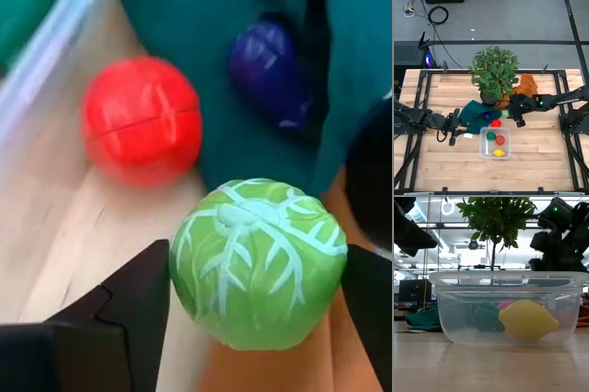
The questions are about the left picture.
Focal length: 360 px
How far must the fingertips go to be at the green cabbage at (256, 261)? 0.019 meters, roughly.
